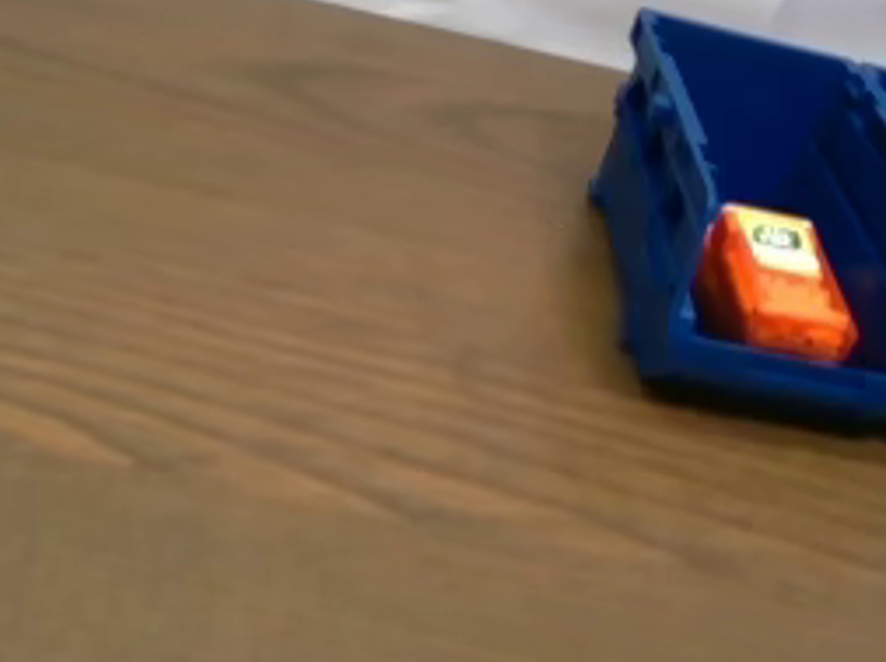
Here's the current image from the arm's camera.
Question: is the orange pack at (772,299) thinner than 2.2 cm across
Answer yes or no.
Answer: No

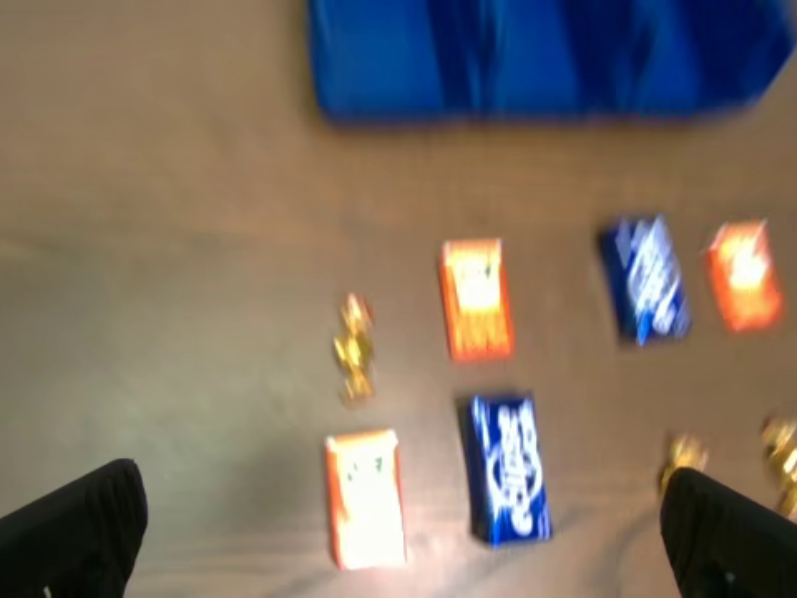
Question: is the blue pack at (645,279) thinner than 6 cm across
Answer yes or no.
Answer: Yes

